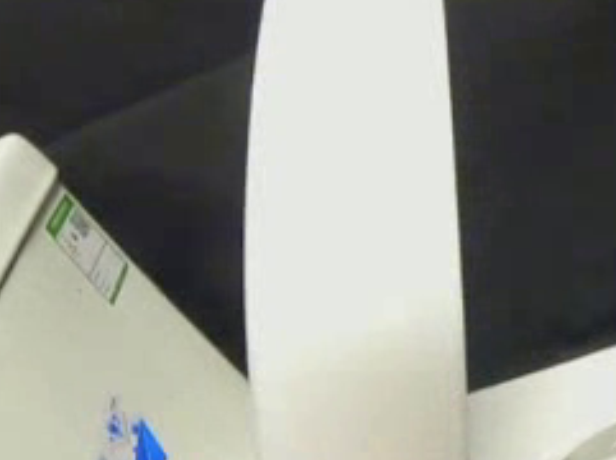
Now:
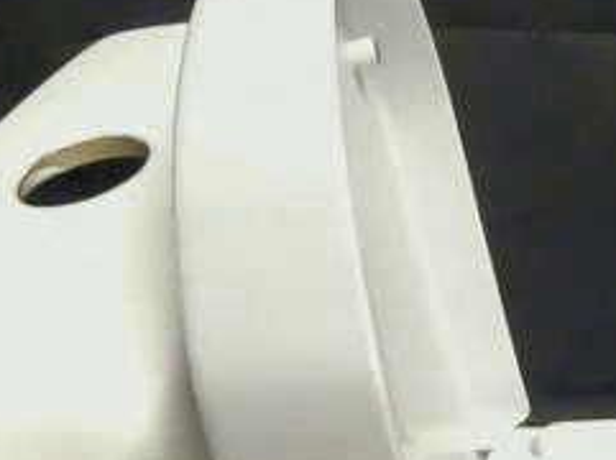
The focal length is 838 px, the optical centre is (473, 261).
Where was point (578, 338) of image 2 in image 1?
[563, 278]
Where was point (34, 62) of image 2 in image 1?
out of view
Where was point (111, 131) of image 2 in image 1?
out of view
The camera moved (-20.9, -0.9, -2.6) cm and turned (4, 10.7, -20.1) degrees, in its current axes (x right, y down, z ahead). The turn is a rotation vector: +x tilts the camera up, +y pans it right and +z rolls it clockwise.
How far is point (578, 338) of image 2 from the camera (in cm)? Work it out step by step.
Match in image 1: (563, 278)
Lens distortion: too large to triangulate
Depth by eye ~ 92.7 cm
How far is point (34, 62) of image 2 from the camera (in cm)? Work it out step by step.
Match in image 1: out of view, so can't triangulate
Depth by eye ~ 62.9 cm
